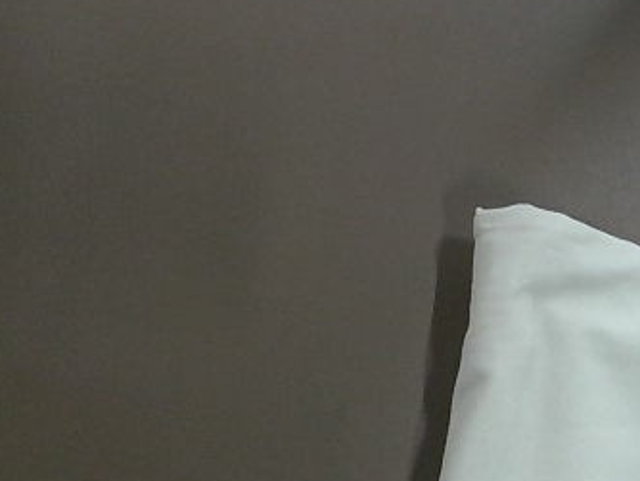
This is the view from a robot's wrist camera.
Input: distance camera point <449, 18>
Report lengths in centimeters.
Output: approx. 39.4 cm
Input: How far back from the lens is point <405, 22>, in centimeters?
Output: approx. 39.0 cm
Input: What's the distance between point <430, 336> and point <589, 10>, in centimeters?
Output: approx. 17.6 cm
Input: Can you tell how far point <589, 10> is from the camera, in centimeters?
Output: approx. 40.4 cm
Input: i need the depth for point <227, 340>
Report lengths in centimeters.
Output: approx. 33.9 cm
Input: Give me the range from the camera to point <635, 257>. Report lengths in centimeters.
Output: approx. 36.6 cm
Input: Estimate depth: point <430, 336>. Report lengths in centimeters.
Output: approx. 34.8 cm
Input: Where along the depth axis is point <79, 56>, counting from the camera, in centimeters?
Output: approx. 36.8 cm
